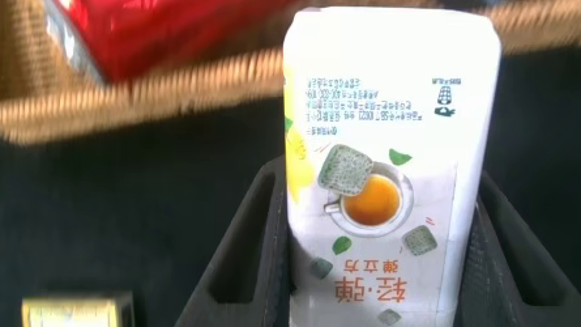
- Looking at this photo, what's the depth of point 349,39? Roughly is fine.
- It's about 0.09 meters away.
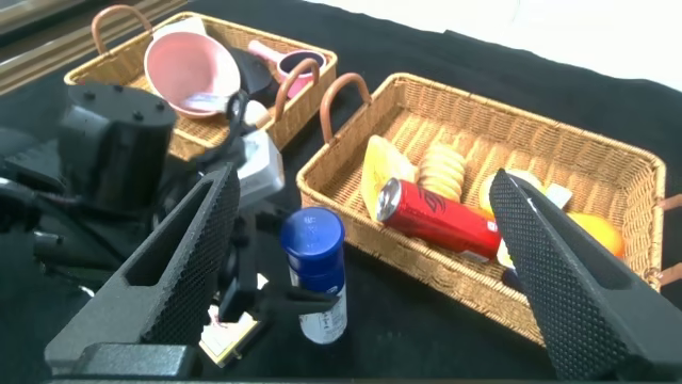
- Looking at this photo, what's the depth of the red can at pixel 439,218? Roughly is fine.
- It's about 0.37 meters away.
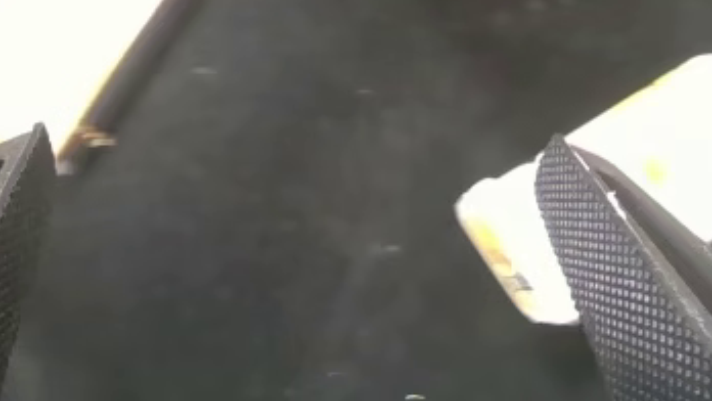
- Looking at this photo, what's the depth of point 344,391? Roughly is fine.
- It's about 0.22 meters away.
